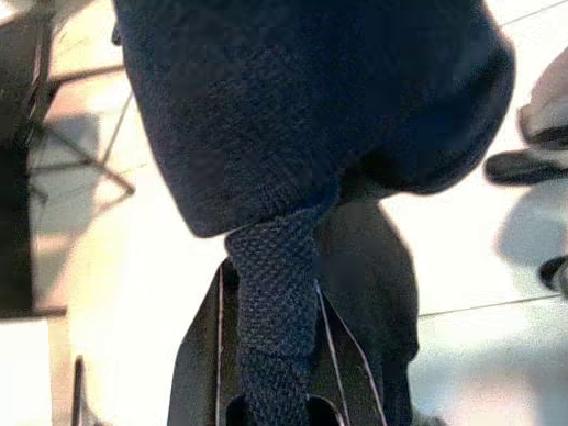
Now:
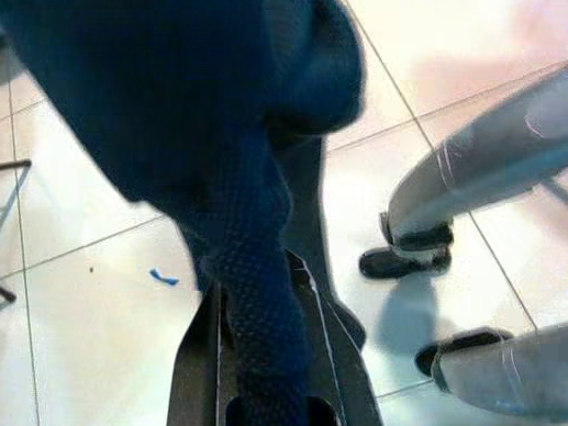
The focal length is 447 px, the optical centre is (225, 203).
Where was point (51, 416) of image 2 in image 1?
[168, 293]
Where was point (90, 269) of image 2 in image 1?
hidden
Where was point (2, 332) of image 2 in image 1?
[125, 219]
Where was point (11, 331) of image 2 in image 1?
[132, 219]
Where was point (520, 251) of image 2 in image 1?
out of view
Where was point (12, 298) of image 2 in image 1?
[132, 190]
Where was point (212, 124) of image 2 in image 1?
moved
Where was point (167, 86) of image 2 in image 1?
moved
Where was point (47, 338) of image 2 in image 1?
[164, 227]
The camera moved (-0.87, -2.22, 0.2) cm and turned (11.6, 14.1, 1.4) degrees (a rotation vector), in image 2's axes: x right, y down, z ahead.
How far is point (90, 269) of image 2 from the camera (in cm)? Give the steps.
Same point in image 1: hidden, so can't triangulate
Depth by eye ~ 100.8 cm
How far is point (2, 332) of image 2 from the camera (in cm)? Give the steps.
Same point in image 1: (125, 219)
Lens distortion: small
With the camera's turn undone = (125, 219) rotated by (-11.6, -14.1, -1.4) degrees = (-4, 322)
Parallax in y = 322 - 332 = -10 px
Pixels from centre = 322 - 203 = 119 px
Depth = (focal length * move down - pixels from centre * move ahead) / parallax = (447 * (-2.22) - 119 * 0.2) / (-10) = (-992.34 - 23.8) / (-10) = -1016.14 / (-10) = 101.6 cm
